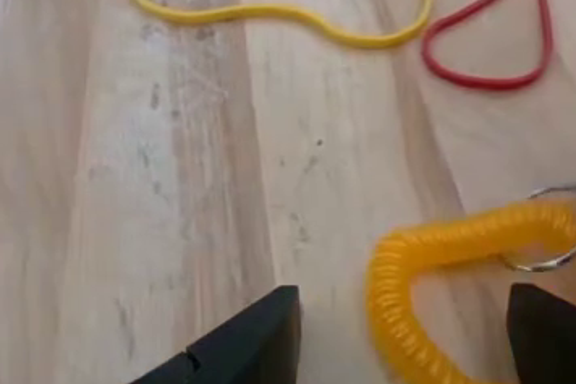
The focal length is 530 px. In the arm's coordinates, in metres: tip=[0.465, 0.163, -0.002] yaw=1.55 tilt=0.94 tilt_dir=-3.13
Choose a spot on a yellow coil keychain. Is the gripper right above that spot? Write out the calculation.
Yellow coil keychain: at (479, 336)
Spot straight below the gripper: (402, 305)
Offset right in the picture ≈ 0.015 m
Offset up in the picture ≈ -0.007 m
Picture right, in the arm's axes = (cos(yaw), sin(yaw)) = (cos(1.55), sin(1.55)) = (0.021, 1.000)
Picture up, in the arm's axes = (-sin(yaw), cos(yaw)) = (-1.000, 0.021)
Move = offset right × picture right + offset up × picture up = 0.015 × (0.021, 1.000) + (-0.007) × (-1.000, 0.021) = (0.007, 0.015) m
Goal = tip + move = (0.465, 0.163) + (0.007, 0.015) = (0.472, 0.178) m
Length of the move = √(0.007² + 0.015²) = 0.017 m
Lined up (within 0.02 m)? 0.017 < 0.02, so yes
